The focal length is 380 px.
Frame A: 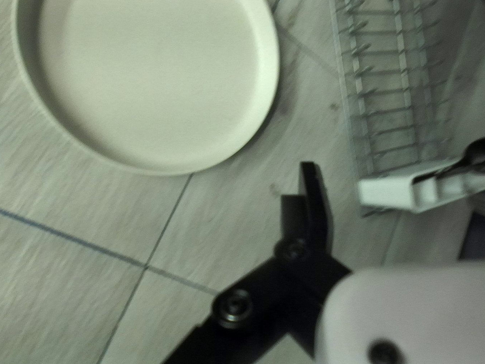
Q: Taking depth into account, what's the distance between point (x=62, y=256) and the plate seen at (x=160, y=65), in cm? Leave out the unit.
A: 20.4
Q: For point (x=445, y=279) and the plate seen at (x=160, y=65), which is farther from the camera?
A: plate seen at (x=160, y=65)
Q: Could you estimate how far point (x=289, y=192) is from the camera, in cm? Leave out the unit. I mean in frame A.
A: 46.9
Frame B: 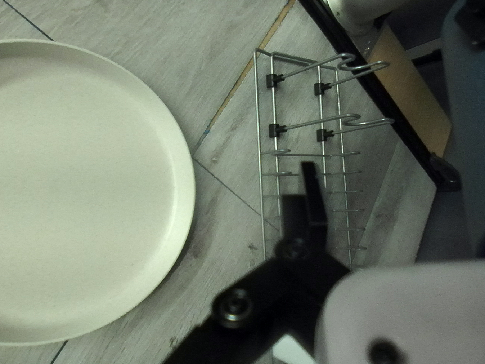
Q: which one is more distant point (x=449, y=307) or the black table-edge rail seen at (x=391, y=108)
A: black table-edge rail seen at (x=391, y=108)
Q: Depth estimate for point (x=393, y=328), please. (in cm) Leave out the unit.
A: 7.0
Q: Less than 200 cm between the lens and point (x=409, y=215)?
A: Yes.
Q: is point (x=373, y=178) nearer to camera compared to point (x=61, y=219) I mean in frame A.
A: No.
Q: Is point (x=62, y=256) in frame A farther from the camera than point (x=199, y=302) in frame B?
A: No.
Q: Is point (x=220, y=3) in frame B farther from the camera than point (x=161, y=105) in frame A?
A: Yes.
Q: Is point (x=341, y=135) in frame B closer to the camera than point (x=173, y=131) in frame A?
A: No.
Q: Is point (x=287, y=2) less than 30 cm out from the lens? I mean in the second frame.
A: No.
